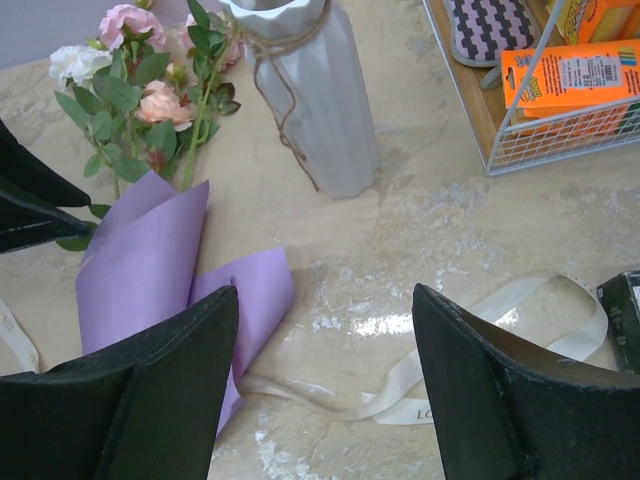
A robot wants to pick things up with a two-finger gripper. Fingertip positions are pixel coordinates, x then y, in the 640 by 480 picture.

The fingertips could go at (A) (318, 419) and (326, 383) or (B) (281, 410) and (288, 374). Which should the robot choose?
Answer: B

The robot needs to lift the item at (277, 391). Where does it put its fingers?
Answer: [[287, 409], [296, 381]]

